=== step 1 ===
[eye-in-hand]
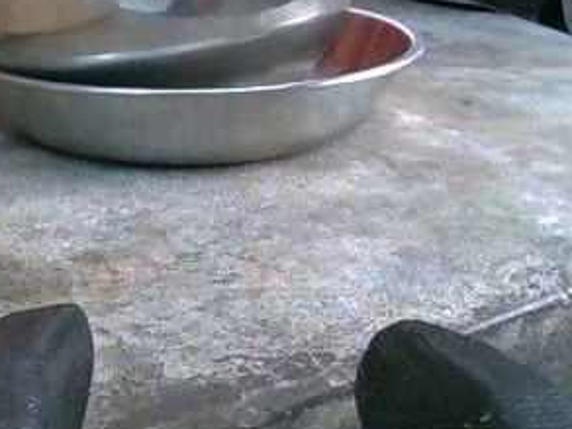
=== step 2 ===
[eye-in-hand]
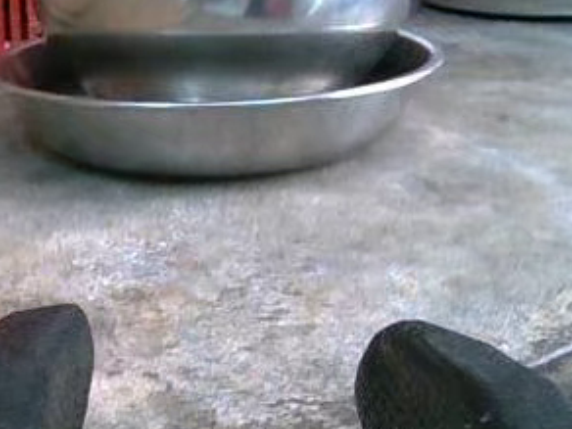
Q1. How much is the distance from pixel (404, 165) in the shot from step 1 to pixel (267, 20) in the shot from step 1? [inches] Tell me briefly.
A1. ~2.5 inches

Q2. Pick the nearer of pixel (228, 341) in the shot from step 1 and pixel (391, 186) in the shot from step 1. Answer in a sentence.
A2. Pixel (228, 341) in the shot from step 1 is nearer the lens.

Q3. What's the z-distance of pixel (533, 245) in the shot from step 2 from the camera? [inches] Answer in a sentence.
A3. Its depth is about 8.7 inches.

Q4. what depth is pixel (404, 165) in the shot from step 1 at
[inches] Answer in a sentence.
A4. The depth is 10.4 inches.

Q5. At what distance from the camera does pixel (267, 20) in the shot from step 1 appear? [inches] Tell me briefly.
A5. Close to 9.6 inches.

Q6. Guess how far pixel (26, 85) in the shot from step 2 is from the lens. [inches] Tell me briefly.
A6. Close to 11.2 inches.

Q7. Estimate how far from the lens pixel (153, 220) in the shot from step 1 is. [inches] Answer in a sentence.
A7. Its depth is about 8.4 inches.

